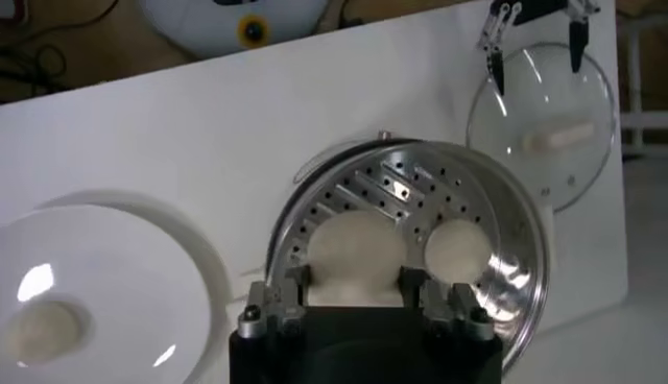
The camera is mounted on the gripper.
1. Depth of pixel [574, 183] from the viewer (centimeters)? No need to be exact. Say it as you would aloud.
sixty-two centimetres
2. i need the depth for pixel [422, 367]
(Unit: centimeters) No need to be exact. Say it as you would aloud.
thirteen centimetres
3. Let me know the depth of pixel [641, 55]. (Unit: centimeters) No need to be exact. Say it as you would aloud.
one hundred forty-one centimetres
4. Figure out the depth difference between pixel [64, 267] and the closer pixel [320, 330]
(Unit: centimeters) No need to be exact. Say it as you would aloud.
thirty-two centimetres
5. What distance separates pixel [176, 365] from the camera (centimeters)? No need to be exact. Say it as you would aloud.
fifty centimetres
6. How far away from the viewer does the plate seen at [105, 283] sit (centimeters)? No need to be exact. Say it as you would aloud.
forty-eight centimetres
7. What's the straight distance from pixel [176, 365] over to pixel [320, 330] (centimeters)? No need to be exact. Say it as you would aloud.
forty-six centimetres
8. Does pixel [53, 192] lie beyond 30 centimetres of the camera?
yep
